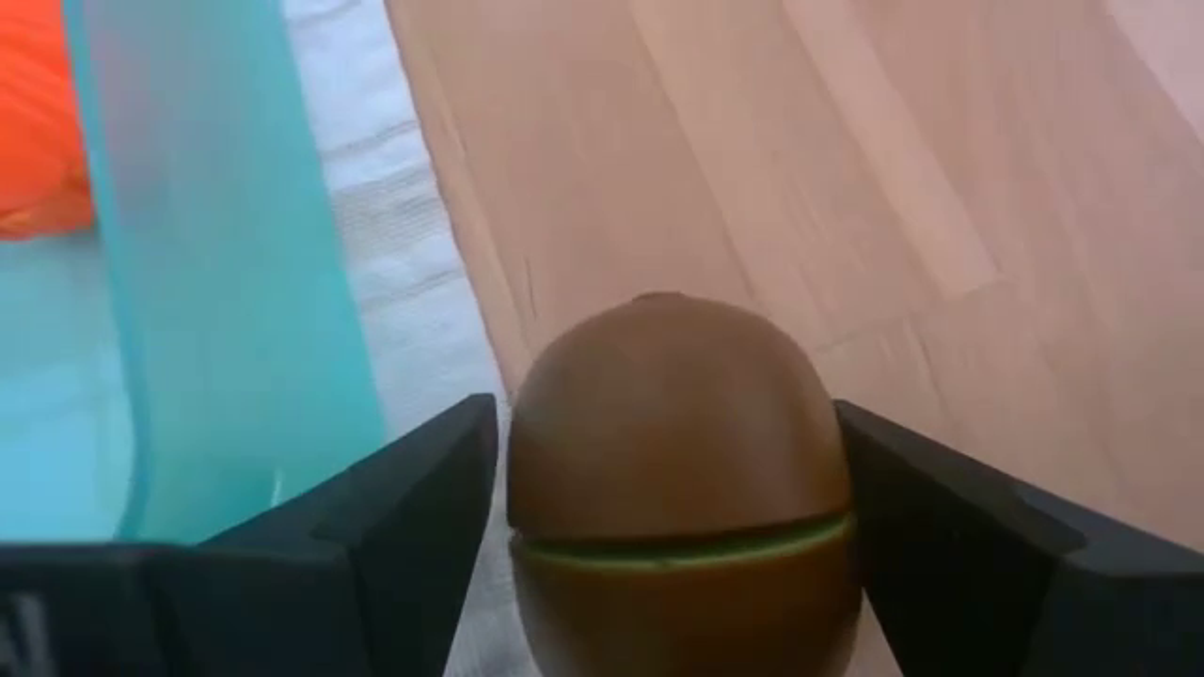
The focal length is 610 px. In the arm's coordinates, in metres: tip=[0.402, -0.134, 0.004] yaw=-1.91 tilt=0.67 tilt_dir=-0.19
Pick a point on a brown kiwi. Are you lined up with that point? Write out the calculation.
Brown kiwi: pixel (672, 442)
Going straight down, the gripper lands at: (658, 439)
Gap right in the picture ≈ 0.003 m
Gap up in the picture ≈ -0.004 m
Picture right, in the arm's axes = (cos(yaw), sin(yaw)) = (cos(-1.91), sin(-1.91)) = (-0.333, -0.943)
Picture up, in the arm's axes = (-sin(yaw), cos(yaw)) = (0.943, -0.333)
Move = gap right × picture right + gap up × picture up = 0.003 × (-0.333, -0.943) + (-0.004) × (0.943, -0.333) = (-0.005, -0.001) m
Goal = tip + move = (0.402, -0.134) + (-0.005, -0.001) = (0.397, -0.135) m
Length of the move = √((-0.005)² + (-0.001)²) = 0.005 m
Lined up (within 0.02 m)? 0.005 < 0.02, so yes
